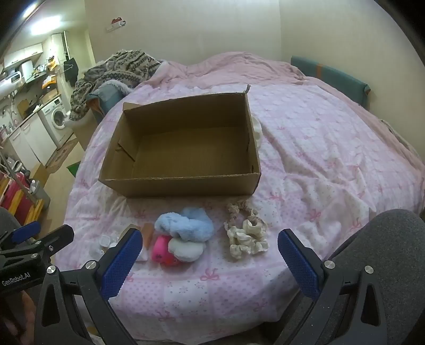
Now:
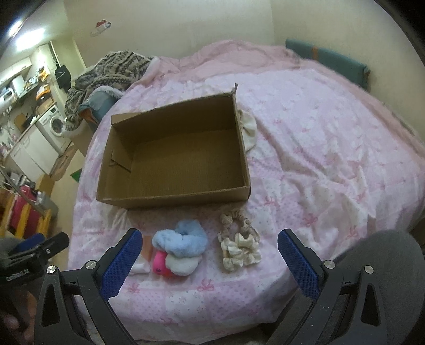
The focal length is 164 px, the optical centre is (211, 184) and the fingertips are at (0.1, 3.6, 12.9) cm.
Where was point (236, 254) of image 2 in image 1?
[245, 239]
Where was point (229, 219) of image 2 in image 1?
[235, 208]
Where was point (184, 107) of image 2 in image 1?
[196, 101]
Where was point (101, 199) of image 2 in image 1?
[103, 180]
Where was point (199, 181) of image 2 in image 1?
[207, 170]
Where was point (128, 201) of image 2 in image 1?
[132, 184]
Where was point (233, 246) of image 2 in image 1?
[241, 233]
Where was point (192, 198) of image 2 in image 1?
[201, 184]
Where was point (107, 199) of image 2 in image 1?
[110, 180]
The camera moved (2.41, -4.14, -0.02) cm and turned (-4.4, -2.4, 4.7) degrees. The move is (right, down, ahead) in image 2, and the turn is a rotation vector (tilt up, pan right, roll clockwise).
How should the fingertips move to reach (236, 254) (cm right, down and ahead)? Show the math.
Match in image 1: (245, 239)
Lens distortion: too large to triangulate
Depth ≈ 20.7 cm
Right of the camera ≈ 3.5 cm
Down from the camera ≈ 9.5 cm
From the fingertips = (right, down, depth) - fingertips = (3.5, 9.5, 20.7) - (0.1, 3.6, 12.9) = (3.4, 5.9, 7.8) cm
Between the fingers? no
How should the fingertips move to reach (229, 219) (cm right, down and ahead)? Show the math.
Match in image 1: (235, 208)
Lens distortion: small
Corrected for the turn = (235, 208) rotated by (4.4, 2.4, -4.7) degrees = (243, 193)
Shift in y = 193 - 219 = -26 px
Pixels from centre = 193 - 184 = 9 px
Depth = (focal length · move down - pixels from centre · move ahead) / shift = (164 · (-4.14) - 9 · (-0.02)) / (-26) = (-678.96 - (-0.18)) / (-26) = -678.78 / (-26) = 26.1 cm
Right of the camera = (x - centre x) · depth / focal length = (229 - 211) · 26.1 / 164 = 2.9 cm
Down from the camera = (y - centre y) · depth / focal length = (219 - 184) · 26.1 / 164 = 5.6 cm
From the fingertips = (right, down, depth) - fingertips = (2.9, 5.6, 26.1) - (0.1, 3.6, 12.9) = (2.8, 2.0, 13.2) cm
Between the fingers? no
